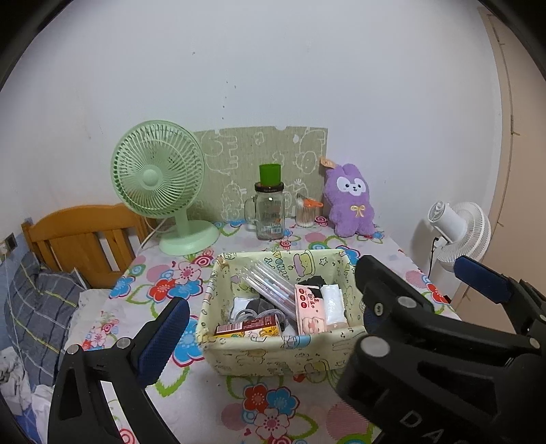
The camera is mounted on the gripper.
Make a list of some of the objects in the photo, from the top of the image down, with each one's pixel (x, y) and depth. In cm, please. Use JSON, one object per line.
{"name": "green fan", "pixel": [157, 167], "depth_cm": 33.6}
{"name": "purple plush toy", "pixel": [346, 189], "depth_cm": 53.8}
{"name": "cotton swab container", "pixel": [307, 209], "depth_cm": 57.1}
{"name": "glass mason jar mug", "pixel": [265, 210], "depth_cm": 50.0}
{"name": "white plastic packet", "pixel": [332, 295], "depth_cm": 27.6}
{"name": "grey cable", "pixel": [244, 314], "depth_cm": 26.3}
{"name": "pink tissue pack", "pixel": [311, 316], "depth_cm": 25.0}
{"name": "red and yellow box", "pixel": [267, 325], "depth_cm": 20.9}

